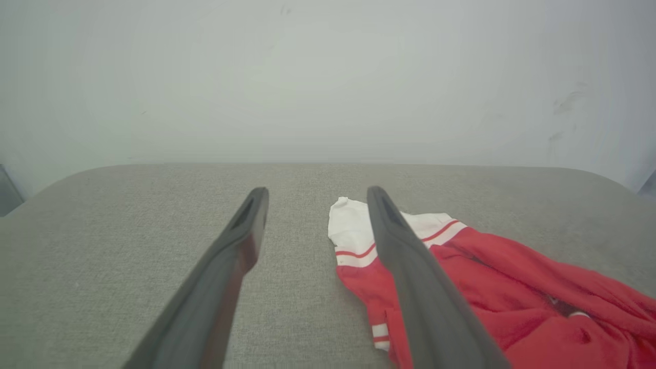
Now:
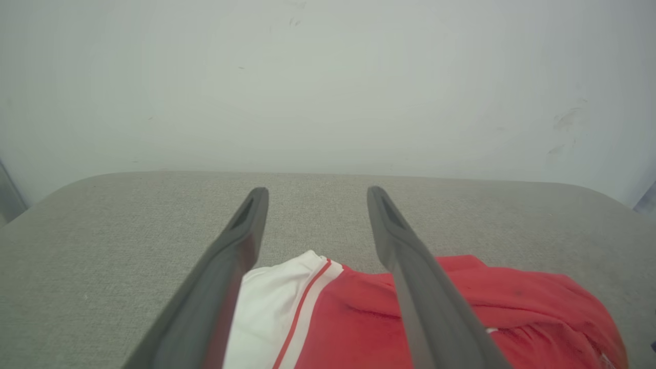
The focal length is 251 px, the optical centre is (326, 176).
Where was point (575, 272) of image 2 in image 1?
[577, 253]
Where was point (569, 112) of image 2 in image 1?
[569, 96]
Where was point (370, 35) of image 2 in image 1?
[364, 20]
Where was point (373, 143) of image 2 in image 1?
[370, 132]
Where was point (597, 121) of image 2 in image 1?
[598, 104]
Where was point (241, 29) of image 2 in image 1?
[232, 17]
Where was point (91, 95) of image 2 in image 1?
[84, 89]
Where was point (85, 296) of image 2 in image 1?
[76, 284]
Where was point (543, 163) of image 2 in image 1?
[544, 149]
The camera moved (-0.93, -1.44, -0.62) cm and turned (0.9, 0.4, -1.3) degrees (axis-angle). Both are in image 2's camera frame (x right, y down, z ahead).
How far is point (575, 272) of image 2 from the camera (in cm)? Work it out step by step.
Match in image 1: (577, 253)
Lens distortion: too large to triangulate
Depth ≈ 29.3 cm
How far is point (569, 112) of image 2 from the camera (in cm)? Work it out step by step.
Match in image 1: (569, 96)
Lens distortion: too large to triangulate
Depth ≈ 63.9 cm
